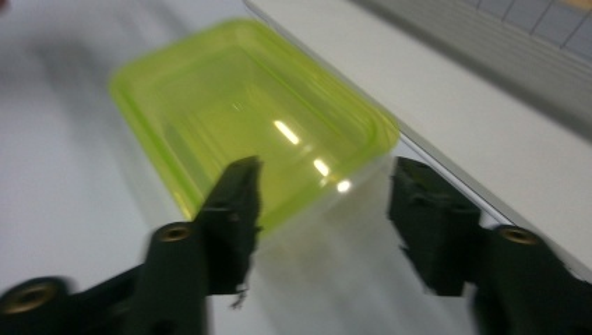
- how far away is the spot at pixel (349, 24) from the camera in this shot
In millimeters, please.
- roughly 271 millimeters
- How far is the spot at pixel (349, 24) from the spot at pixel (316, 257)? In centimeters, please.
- roughly 20.8 centimeters
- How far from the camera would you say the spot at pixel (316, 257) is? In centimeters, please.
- roughly 17.0 centimeters
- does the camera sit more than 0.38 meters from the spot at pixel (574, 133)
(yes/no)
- no
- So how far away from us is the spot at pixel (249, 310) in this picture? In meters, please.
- roughly 0.156 meters
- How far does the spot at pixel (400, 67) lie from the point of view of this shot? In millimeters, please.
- roughly 236 millimeters
